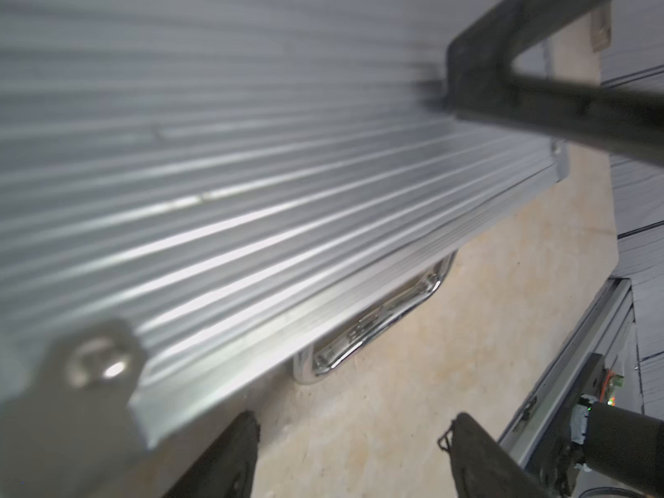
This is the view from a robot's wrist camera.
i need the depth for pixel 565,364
285 millimetres

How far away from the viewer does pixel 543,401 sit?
256 millimetres

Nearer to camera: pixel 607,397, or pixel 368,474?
pixel 368,474

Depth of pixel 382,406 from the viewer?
143 millimetres

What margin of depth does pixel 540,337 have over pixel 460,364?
73 millimetres

